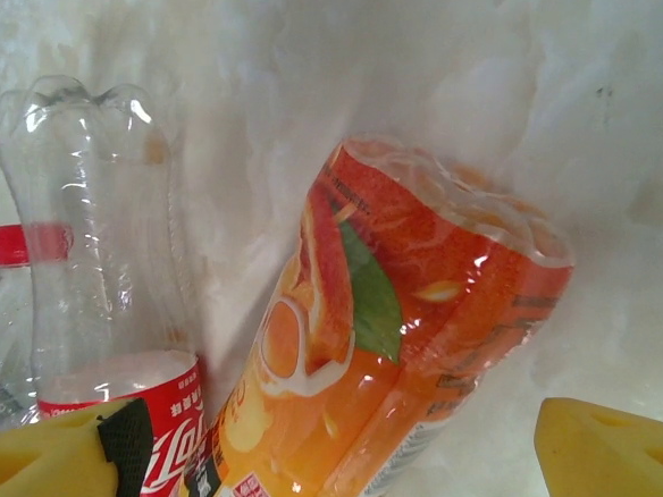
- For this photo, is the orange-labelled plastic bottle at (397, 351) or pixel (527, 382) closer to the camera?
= orange-labelled plastic bottle at (397, 351)
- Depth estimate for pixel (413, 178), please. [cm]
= 8.7
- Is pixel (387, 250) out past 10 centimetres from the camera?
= no
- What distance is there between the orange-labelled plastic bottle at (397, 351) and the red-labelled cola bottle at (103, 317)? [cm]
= 14.0
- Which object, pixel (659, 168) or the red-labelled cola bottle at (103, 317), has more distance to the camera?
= red-labelled cola bottle at (103, 317)
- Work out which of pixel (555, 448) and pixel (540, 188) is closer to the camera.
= pixel (555, 448)
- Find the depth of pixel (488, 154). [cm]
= 13.2
